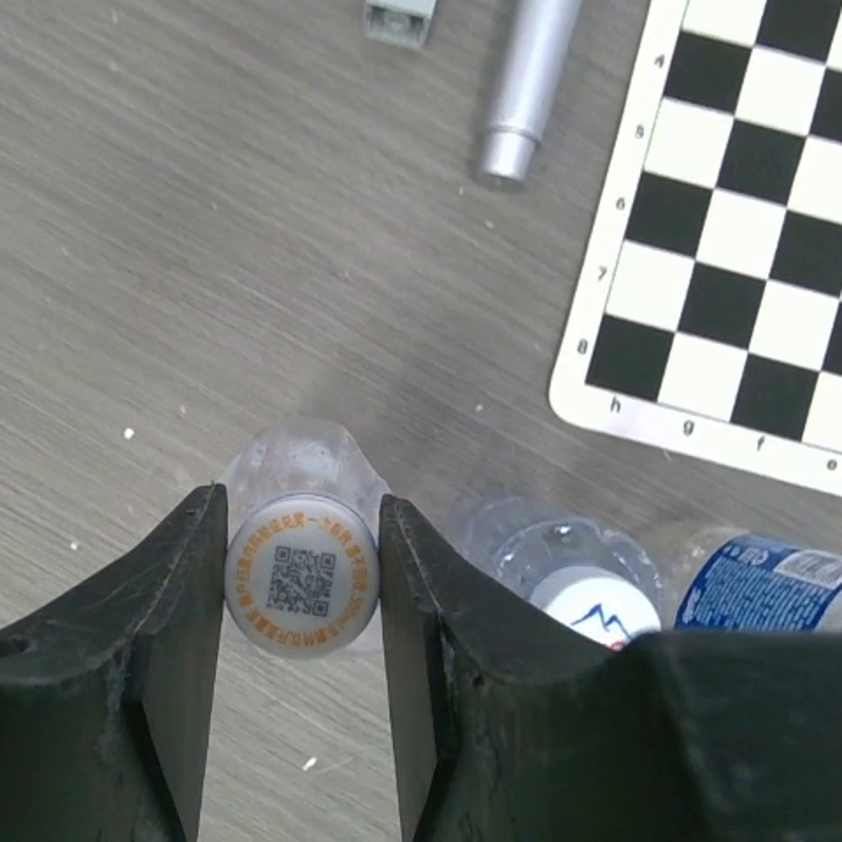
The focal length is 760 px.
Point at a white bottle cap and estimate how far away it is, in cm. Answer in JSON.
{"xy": [304, 560], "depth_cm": 13.3}
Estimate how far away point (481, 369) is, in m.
0.375
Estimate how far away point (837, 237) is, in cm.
37.2
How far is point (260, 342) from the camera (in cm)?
37.6
